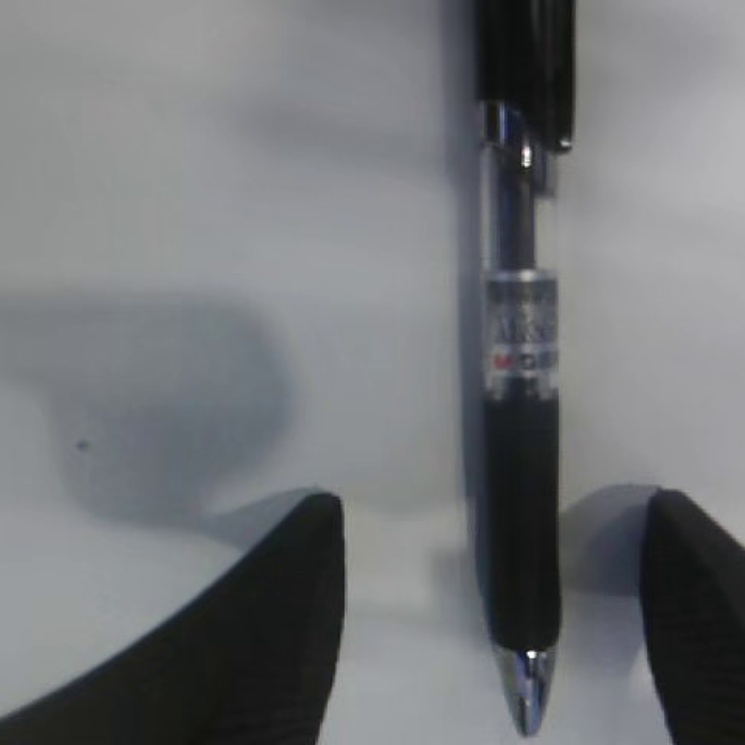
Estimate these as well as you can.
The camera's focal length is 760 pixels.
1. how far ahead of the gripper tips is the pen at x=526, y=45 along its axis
0.9 centimetres
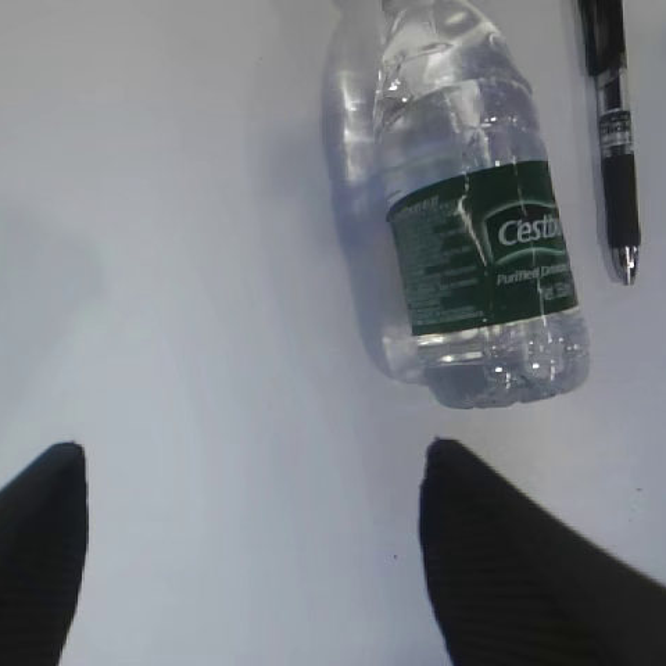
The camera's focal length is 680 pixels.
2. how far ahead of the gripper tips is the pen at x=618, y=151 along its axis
19.2 centimetres
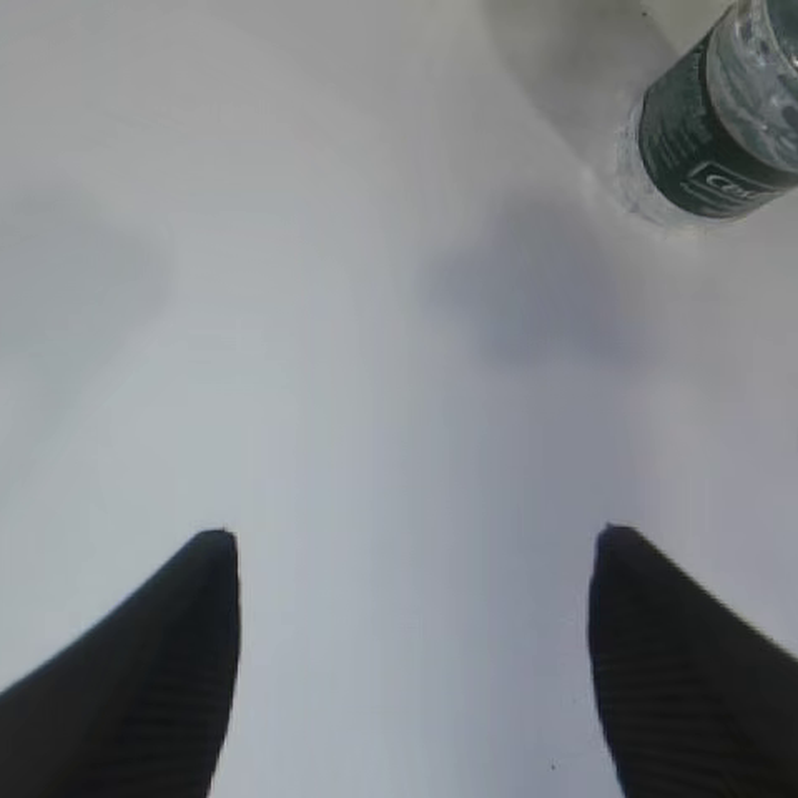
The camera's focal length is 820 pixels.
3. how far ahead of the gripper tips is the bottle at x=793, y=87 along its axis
13.6 centimetres
